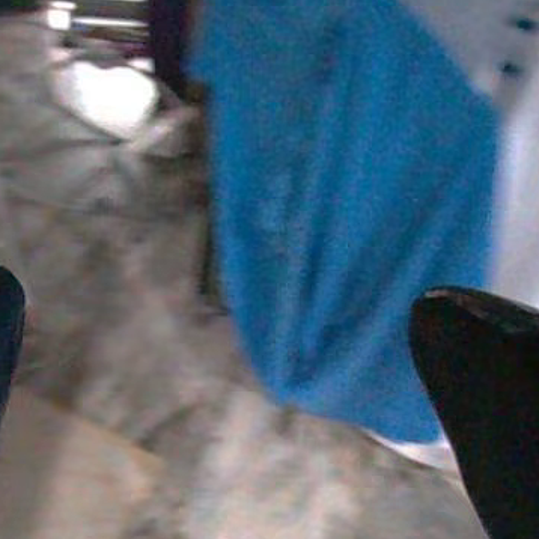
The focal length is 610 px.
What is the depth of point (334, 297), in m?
0.711
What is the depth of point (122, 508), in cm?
90.5
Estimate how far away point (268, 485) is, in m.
0.952
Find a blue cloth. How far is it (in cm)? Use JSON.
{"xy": [354, 139], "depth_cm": 60.4}
